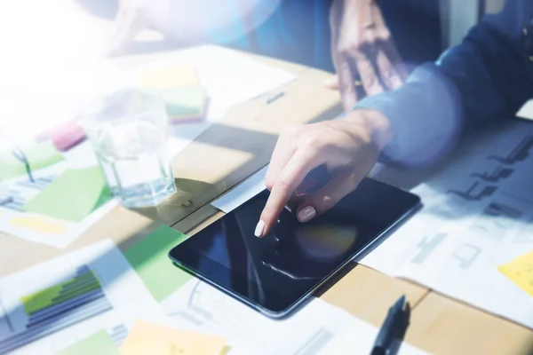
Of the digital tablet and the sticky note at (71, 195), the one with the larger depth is the sticky note.
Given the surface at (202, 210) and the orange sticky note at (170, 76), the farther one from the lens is the orange sticky note at (170, 76).
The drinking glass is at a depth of 774 millimetres.
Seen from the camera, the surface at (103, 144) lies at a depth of 774 millimetres.
